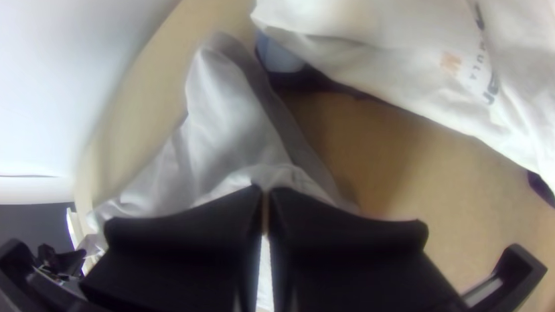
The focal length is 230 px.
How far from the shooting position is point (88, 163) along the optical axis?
440 mm

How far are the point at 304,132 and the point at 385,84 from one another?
8.1 cm

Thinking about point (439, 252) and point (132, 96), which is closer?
point (439, 252)

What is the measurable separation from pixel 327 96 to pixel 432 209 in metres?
0.119

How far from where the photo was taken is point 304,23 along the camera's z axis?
106mm

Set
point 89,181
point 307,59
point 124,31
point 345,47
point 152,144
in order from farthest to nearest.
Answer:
point 89,181, point 124,31, point 152,144, point 307,59, point 345,47

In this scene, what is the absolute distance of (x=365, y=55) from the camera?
0.103 meters

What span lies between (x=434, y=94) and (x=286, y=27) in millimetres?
92

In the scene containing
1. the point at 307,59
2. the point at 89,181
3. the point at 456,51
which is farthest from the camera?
the point at 89,181

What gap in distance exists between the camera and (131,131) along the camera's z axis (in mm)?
306

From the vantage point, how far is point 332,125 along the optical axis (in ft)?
0.552

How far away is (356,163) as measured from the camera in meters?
0.161

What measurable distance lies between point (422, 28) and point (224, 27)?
203 mm

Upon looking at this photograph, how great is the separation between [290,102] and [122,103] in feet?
1.037

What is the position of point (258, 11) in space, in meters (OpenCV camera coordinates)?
(-0.012, -0.092, 0.127)

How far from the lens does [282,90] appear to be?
172mm

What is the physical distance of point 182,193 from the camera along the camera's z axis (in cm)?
21.9

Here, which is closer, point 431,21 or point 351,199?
point 431,21

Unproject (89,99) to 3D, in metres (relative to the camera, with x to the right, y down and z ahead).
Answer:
(-0.577, -0.153, 0.514)

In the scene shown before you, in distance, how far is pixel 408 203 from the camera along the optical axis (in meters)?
0.144

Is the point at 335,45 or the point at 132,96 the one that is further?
the point at 132,96

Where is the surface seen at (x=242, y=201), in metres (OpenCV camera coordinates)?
(-0.011, 0.015, 0.073)

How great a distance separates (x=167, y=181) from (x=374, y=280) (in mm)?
237
